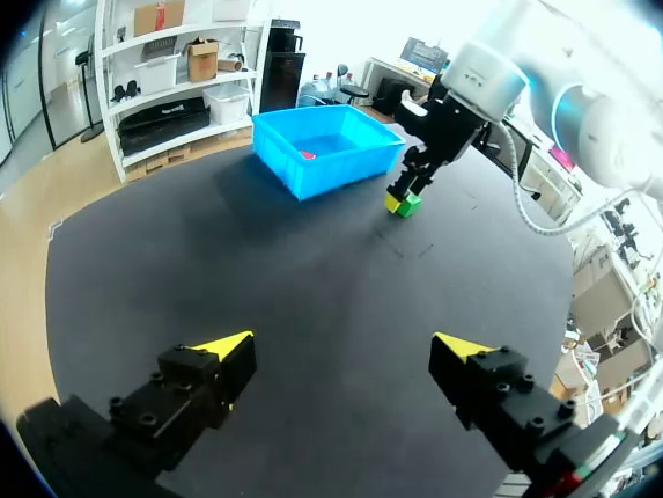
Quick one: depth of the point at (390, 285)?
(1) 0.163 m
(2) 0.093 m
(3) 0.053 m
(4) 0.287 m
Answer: (4) 0.287 m
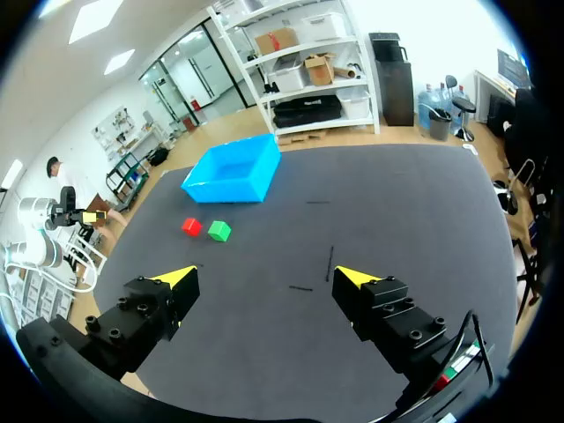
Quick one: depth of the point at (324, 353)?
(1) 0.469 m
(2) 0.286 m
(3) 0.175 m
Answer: (3) 0.175 m
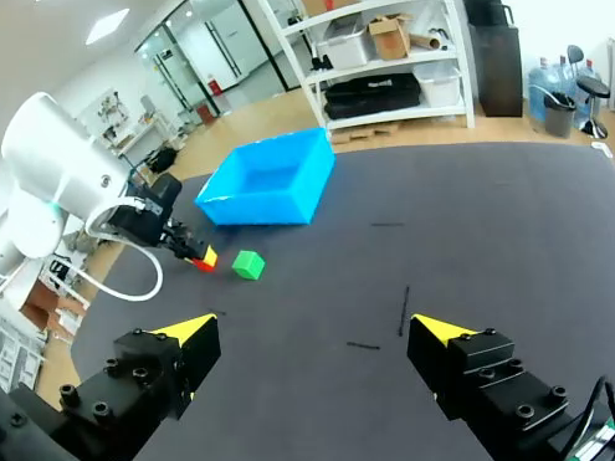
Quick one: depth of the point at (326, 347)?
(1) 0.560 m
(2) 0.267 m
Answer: (2) 0.267 m
